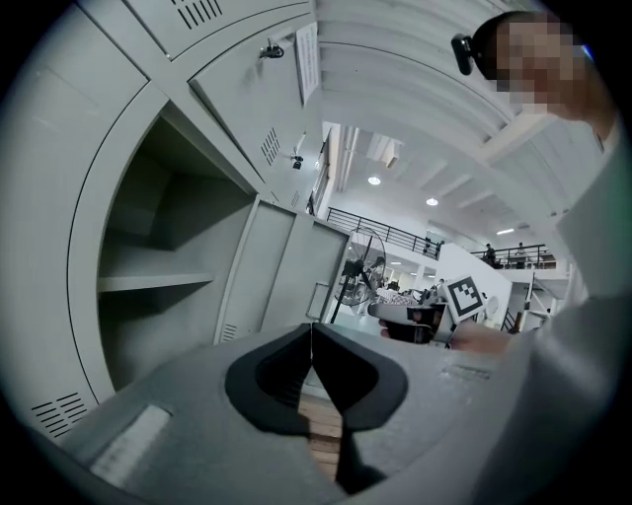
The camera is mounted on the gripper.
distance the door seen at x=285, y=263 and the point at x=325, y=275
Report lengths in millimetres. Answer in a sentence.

The distance from the door seen at x=285, y=263 to the point at x=325, y=275 is 108mm.

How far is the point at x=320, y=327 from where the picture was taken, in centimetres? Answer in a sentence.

The z-distance from the camera to the point at x=320, y=327 is 9.5cm.

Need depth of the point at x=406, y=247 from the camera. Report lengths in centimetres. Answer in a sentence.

The range from the camera to the point at x=406, y=247 is 568.7cm.

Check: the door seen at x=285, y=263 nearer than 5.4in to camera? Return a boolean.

false

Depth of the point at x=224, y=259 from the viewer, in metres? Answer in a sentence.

Relative to the camera, the point at x=224, y=259 sits at a depth of 0.324m.

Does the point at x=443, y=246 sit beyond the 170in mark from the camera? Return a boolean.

true

